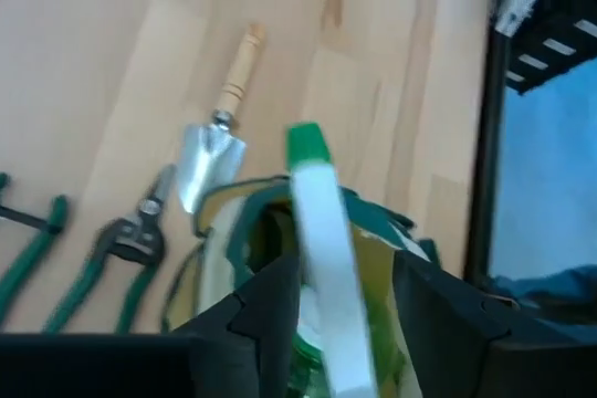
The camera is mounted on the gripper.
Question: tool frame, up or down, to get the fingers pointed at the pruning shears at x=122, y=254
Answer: down

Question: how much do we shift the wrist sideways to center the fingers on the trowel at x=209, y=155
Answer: left 92 millimeters

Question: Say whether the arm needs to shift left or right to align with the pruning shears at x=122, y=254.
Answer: left

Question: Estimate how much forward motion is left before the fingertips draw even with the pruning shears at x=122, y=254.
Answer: roughly 126 millimeters

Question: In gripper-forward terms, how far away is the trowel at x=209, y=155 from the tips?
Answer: roughly 181 millimeters

